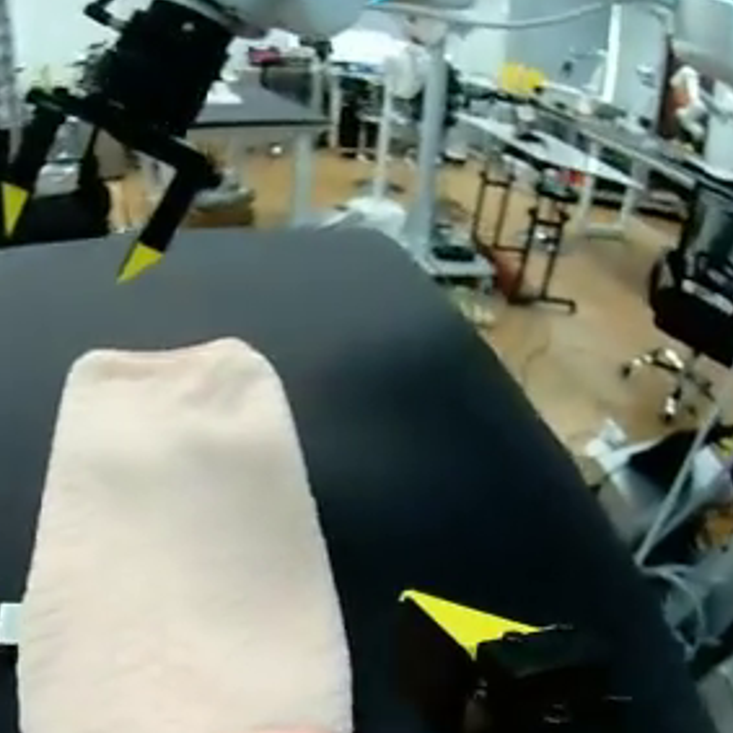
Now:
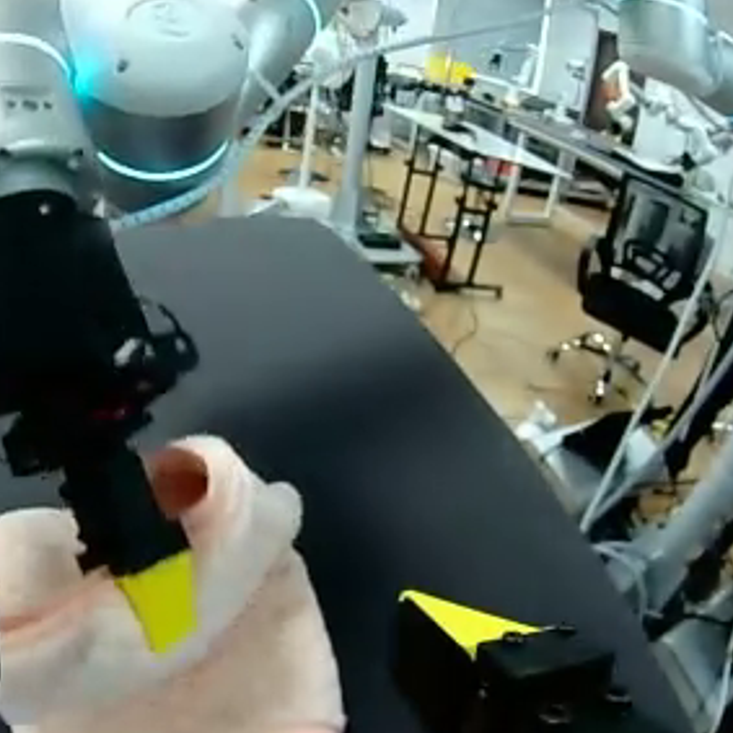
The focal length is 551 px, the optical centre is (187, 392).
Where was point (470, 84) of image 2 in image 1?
[540, 92]
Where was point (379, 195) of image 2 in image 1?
[454, 207]
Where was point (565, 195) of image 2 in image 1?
[638, 206]
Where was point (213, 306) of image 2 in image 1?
[266, 314]
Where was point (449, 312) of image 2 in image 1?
[520, 325]
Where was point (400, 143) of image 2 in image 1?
[474, 154]
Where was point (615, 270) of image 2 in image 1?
[687, 283]
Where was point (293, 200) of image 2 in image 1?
[368, 212]
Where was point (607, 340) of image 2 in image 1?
[679, 356]
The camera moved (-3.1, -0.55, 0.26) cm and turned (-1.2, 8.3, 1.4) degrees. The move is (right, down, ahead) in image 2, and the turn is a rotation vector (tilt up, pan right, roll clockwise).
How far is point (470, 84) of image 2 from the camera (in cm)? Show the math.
Match in image 1: (540, 92)
Lens distortion: too large to triangulate
Depth ~ 356.5 cm
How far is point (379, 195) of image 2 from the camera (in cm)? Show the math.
Match in image 1: (454, 207)
Lens distortion: too large to triangulate
Depth ~ 295.5 cm
